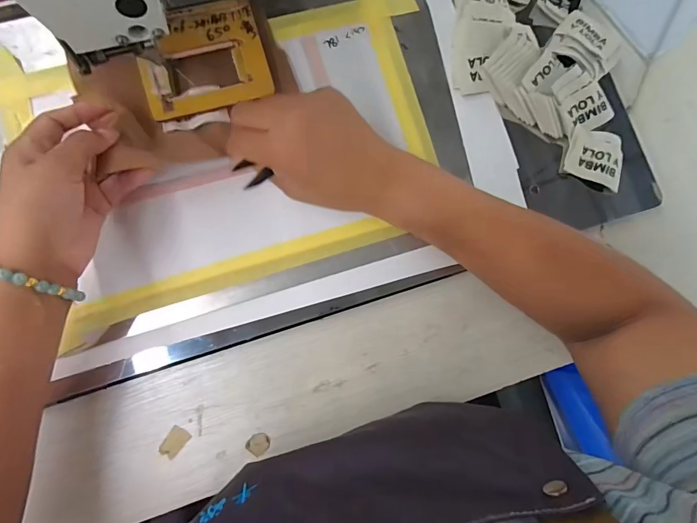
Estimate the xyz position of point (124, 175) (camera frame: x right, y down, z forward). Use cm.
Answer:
(-17.8, -6.7, 31.9)

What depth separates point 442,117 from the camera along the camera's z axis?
377 mm

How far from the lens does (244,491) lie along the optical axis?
25.0 cm

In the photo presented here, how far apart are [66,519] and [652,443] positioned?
1.400ft

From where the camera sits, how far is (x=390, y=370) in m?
0.35

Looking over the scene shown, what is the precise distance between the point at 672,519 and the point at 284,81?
40.1 centimetres

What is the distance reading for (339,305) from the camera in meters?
0.34

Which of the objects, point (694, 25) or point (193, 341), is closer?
point (193, 341)

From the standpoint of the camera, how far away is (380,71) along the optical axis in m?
0.38

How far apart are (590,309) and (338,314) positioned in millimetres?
200

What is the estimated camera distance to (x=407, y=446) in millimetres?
247

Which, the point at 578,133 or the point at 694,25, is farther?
the point at 694,25

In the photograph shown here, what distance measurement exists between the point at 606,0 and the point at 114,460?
26.26 inches

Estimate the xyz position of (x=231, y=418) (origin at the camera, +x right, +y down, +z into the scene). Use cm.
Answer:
(-10.1, 13.7, 33.8)

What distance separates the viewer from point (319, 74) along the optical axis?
37.6cm

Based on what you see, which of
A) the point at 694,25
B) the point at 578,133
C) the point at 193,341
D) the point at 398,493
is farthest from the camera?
the point at 694,25

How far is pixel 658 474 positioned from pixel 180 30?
1.538ft

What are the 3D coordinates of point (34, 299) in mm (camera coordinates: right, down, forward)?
(-197, 25, 252)

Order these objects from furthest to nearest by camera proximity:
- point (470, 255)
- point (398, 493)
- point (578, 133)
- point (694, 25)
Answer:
point (694, 25)
point (578, 133)
point (470, 255)
point (398, 493)

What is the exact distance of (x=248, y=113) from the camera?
278 millimetres

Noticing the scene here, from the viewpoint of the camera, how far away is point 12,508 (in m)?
0.27

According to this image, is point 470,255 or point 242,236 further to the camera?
point 242,236

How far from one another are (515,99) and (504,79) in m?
0.02
